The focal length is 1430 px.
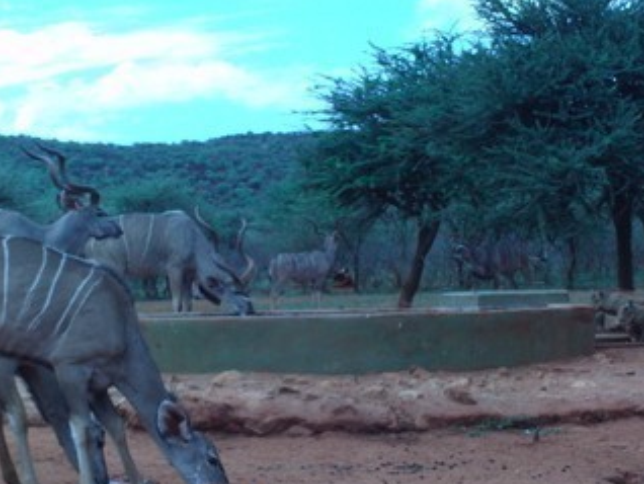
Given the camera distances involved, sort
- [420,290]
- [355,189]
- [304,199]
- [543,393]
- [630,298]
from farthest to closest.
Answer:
[420,290] → [304,199] → [355,189] → [630,298] → [543,393]

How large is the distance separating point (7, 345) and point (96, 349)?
542 mm

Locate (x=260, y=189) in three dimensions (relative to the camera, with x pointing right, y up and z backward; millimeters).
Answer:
(-2476, 2105, -57582)

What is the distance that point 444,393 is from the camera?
12.9 metres

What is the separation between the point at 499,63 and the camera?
69.3 ft

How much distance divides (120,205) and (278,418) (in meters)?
28.9

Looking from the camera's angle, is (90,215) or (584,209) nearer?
(90,215)

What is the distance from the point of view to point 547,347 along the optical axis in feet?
49.0

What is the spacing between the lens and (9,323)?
8492mm

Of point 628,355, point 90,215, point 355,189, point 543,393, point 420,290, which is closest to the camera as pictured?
point 90,215

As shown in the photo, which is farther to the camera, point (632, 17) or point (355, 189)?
point (355, 189)

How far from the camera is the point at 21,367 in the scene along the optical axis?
931 cm

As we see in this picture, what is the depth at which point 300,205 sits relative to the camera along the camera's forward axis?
38.9 metres

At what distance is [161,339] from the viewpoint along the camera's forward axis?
14.2 m

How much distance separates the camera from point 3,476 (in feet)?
32.1

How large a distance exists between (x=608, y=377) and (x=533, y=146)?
7215mm

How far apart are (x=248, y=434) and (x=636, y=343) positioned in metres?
6.72

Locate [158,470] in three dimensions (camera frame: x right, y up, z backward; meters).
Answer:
(-1.24, -1.74, -10.82)

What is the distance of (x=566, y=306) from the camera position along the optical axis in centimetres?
1548

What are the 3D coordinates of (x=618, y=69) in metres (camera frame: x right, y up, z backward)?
(4.18, 2.42, -20.29)

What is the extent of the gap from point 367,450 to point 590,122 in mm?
10122

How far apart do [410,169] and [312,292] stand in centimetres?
1127

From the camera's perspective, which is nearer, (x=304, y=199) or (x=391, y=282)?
(x=304, y=199)
